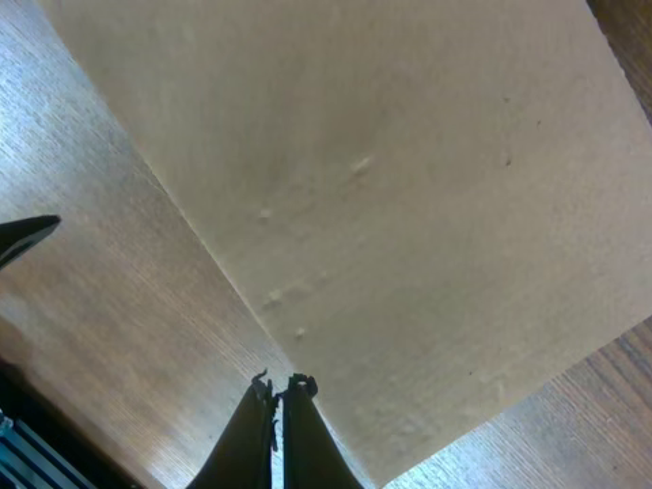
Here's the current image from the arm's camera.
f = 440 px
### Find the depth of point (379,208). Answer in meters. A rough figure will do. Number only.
0.14

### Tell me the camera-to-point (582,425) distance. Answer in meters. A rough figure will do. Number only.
0.29

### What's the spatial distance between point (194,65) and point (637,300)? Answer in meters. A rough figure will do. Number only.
0.16

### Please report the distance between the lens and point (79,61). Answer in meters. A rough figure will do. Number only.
0.12

